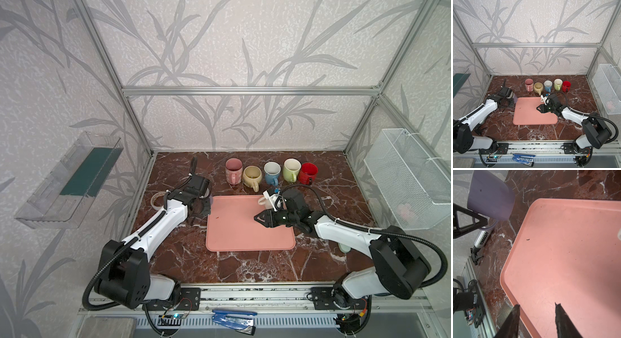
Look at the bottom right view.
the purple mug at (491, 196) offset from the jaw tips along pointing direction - 153 millimetres
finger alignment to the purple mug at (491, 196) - 86 millimetres to the left, 100 millimetres up
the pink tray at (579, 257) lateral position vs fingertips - 82 millimetres to the right
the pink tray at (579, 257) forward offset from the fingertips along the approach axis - 91 millimetres
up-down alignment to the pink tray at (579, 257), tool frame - 5 millimetres up
